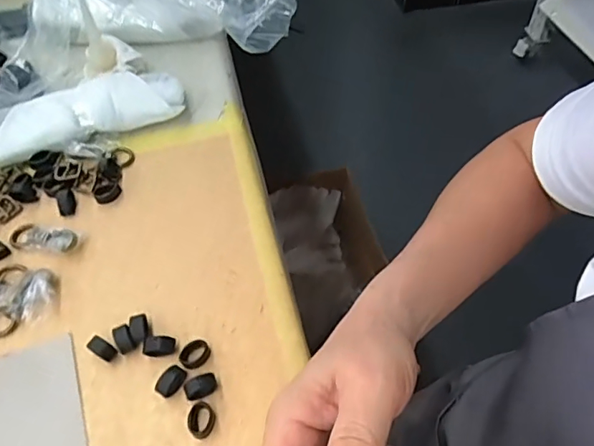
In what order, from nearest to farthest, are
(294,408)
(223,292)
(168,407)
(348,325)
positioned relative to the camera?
1. (294,408)
2. (348,325)
3. (168,407)
4. (223,292)

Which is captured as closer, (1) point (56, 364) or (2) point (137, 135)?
(1) point (56, 364)

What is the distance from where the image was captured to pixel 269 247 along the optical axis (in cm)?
41.9

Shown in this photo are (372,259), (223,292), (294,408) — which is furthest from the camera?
(372,259)

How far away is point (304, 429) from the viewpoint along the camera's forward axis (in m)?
0.235

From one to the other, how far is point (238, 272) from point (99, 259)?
11.3 centimetres

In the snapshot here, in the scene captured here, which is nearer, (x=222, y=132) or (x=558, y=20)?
(x=222, y=132)

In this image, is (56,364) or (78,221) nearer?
(56,364)

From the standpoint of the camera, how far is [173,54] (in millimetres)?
593

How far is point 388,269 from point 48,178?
328 mm

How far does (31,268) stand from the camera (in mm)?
421

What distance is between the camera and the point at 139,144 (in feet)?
1.649

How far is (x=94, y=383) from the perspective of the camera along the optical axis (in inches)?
14.22

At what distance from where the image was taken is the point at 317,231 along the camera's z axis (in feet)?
3.770

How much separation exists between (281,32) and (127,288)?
0.318m

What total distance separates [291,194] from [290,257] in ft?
0.474

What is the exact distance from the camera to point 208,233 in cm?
43.8

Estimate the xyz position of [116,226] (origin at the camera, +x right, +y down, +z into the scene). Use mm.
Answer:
(-150, 3, 446)

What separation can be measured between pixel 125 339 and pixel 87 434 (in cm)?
6.3

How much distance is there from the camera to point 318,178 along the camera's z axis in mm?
1147

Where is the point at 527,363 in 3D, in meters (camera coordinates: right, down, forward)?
(0.129, 0.079, 0.279)

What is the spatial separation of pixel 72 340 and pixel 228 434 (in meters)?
0.135

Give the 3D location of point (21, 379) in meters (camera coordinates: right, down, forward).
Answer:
(-0.187, 0.107, 0.365)
